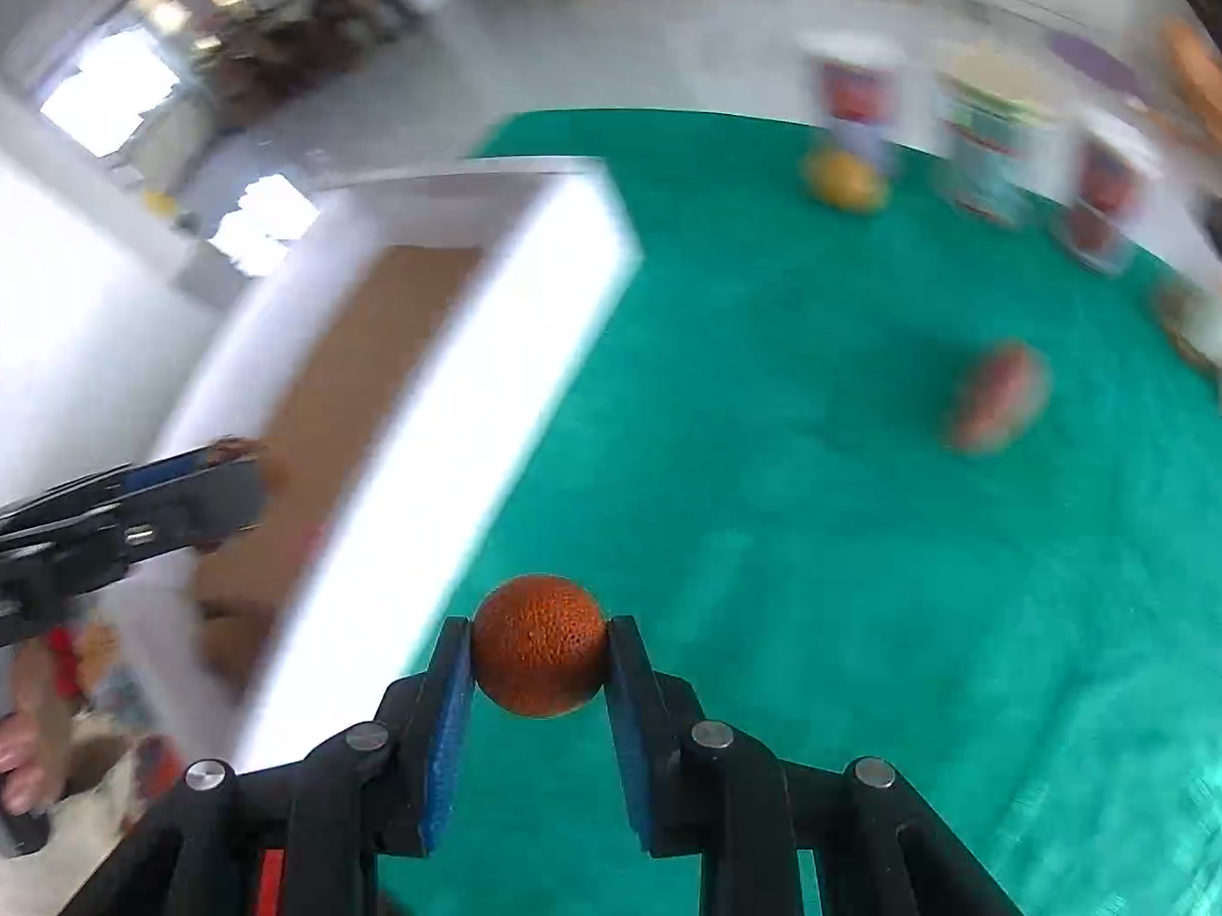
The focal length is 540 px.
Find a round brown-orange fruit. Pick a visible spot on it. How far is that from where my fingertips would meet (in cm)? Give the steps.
Where the fingertips would meet: pixel (538, 637), depth ≈ 12.9 cm
Round brown-orange fruit: pixel (539, 633), depth ≈ 11.0 cm
Ahead = object depth - fingertip depth = 11.0 - 12.9 = -1.9 cm
Right of the fingertips ≈ 0.0 cm
Down from the fingertips ≈ -0.6 cm
Total distance = √(ahead² + right² + down²) = √((-1.9)² + 0.0² + (-0.6)²) = 2.0 cm
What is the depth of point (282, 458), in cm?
46.1
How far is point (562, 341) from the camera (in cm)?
33.8
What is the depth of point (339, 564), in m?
0.27
